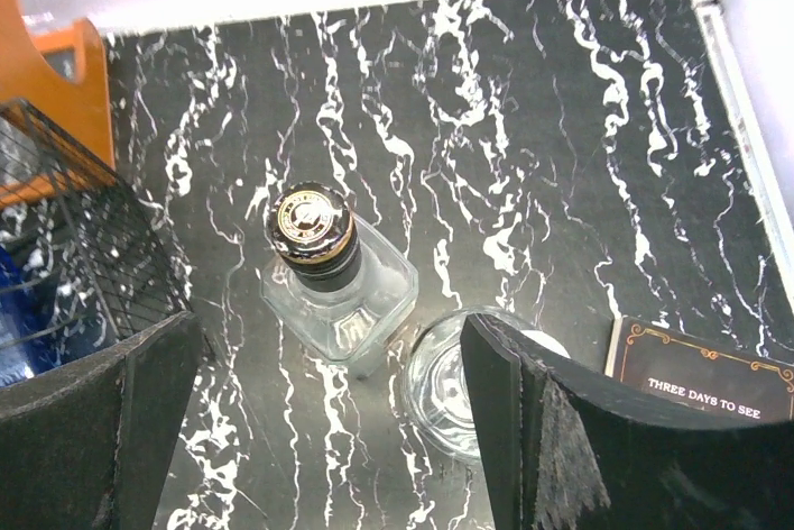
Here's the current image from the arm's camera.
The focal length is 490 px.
[request] The gripper needs to line up with the gold label @ (305, 211); what side-to-side move does that take in inches?
[reply] 0.3 in to the left, more or less.
[request] how far is the hand from the bottle @ (338, 279) at the finger tips
I need it in inches.
[reply] The gap is 1.6 in.
[request] If we only count the gripper's forward direction, how far is the gold label @ (305, 211) from the fingertips in inches?
[reply] I'd say 1.3 in.
